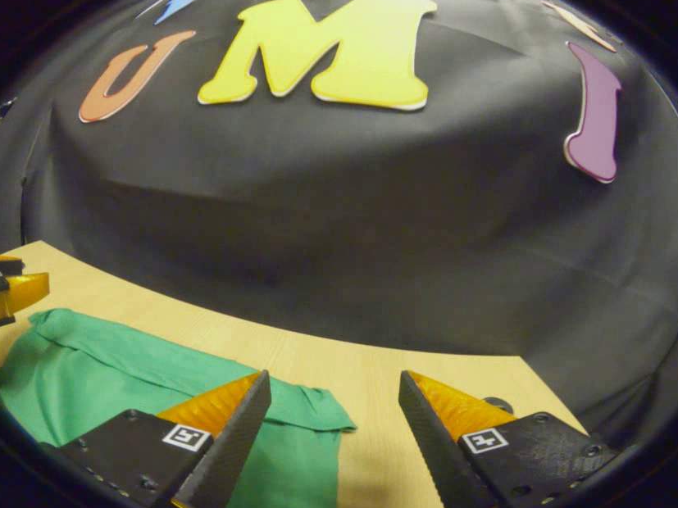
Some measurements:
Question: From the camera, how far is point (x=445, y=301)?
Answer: That's 13.1 inches.

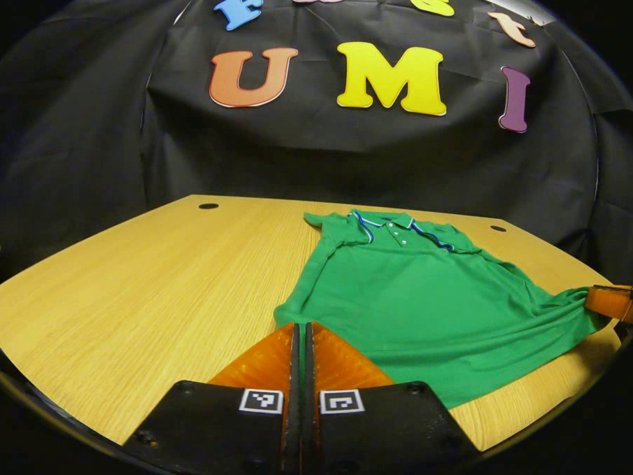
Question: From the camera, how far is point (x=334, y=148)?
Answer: That's 24.4 inches.

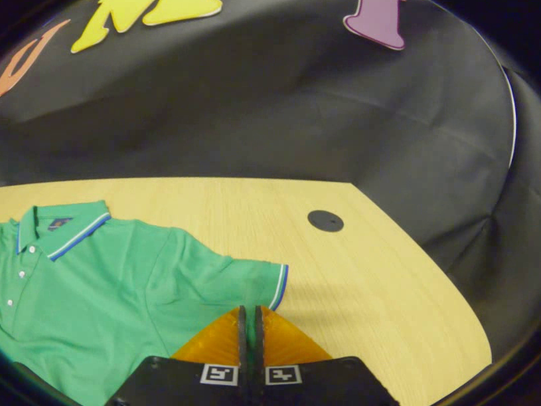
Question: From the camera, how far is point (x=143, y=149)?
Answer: That's 13.4 inches.

